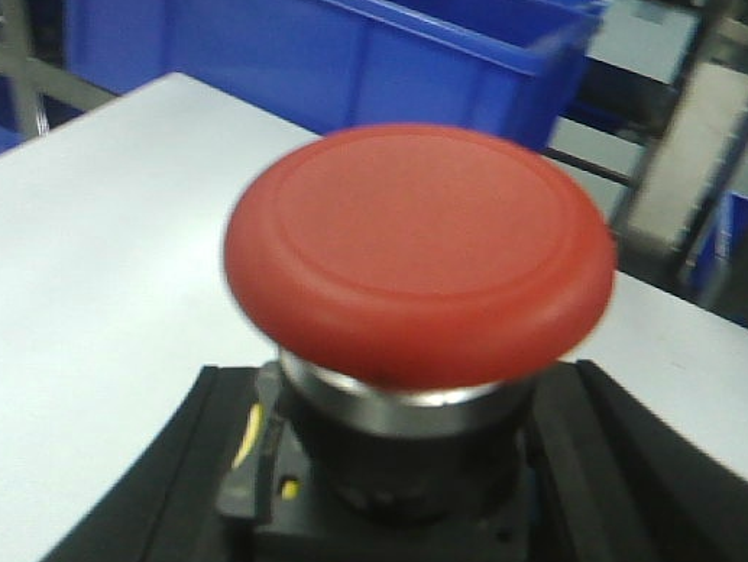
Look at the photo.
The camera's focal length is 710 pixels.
Question: Quick one: the red button wider than 6 centimetres? (yes/no)
Answer: No.

Question: Would you say the red button is closer to the viewer than the blue crate at 336,31, or farther from the viewer?
Answer: Closer.

Question: To get the blue crate at 336,31 to the red button, which way does it have to go in the frame: down or up?
Answer: Down.

